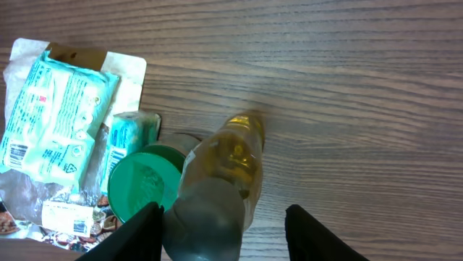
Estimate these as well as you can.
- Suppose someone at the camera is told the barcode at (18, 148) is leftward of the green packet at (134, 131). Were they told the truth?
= yes
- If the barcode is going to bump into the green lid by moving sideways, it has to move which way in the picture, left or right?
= right
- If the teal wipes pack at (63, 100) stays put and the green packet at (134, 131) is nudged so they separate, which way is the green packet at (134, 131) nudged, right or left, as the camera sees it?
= right
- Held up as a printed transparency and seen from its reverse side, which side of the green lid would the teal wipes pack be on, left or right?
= right
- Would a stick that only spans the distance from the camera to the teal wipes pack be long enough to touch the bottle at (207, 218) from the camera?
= yes
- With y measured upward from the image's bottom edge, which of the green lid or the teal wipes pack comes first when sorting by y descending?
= the teal wipes pack
